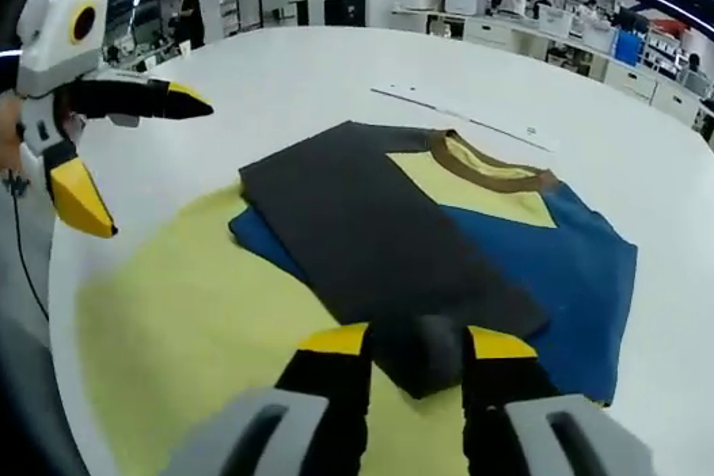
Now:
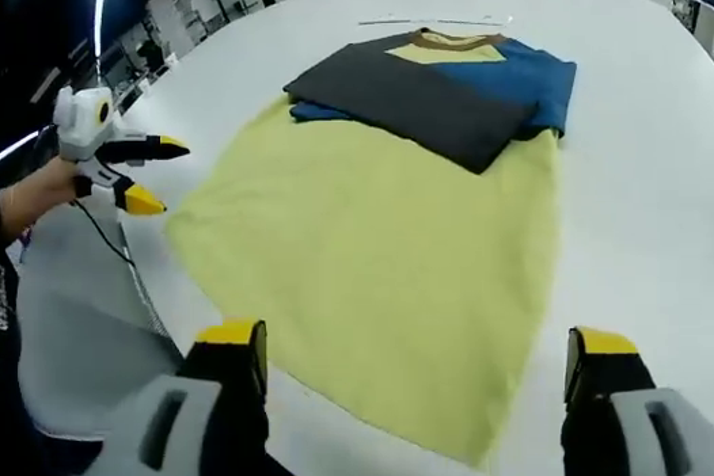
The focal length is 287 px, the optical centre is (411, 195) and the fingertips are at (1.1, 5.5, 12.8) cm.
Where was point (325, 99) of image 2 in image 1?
[277, 217]
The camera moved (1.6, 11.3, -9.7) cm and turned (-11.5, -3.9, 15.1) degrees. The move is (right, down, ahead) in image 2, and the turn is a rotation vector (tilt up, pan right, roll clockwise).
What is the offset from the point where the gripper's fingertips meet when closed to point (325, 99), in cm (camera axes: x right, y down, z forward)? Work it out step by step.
Same point in image 1: (277, 217)
Lens distortion: too large to triangulate
Depth ≈ 30.3 cm
Right of the camera ≈ -9.8 cm
Down from the camera ≈ -11.0 cm
From the fingertips = (right, down, depth) − fingertips = (-9.8, -11.0, 30.3) − (1.1, 5.5, 12.8) = (-10.9, -16.5, 17.5) cm
Between the fingers? no
